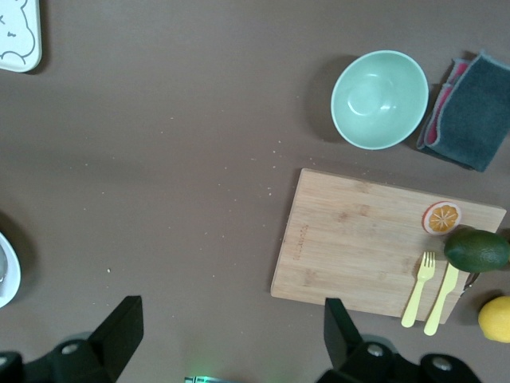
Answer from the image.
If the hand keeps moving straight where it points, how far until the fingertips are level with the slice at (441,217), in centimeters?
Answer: ~31.1 cm
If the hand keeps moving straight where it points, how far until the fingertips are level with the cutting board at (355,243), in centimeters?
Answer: ~33.3 cm
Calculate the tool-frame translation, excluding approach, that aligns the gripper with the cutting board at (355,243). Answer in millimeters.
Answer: 174 mm right / 62 mm down
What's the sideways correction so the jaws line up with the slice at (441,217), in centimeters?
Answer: 30.2 cm right
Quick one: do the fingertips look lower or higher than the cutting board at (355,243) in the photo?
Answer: lower
